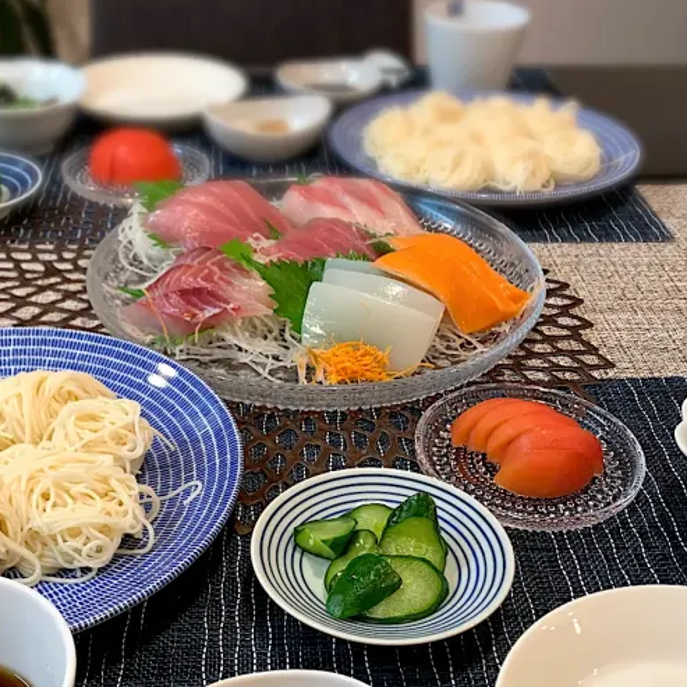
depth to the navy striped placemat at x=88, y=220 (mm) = 711
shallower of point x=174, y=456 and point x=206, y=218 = point x=174, y=456
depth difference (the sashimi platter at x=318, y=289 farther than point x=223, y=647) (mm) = 118
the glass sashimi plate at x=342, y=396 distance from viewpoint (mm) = 520
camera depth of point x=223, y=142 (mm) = 791
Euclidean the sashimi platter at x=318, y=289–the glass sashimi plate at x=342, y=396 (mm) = 59
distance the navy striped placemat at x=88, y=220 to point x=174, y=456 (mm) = 284
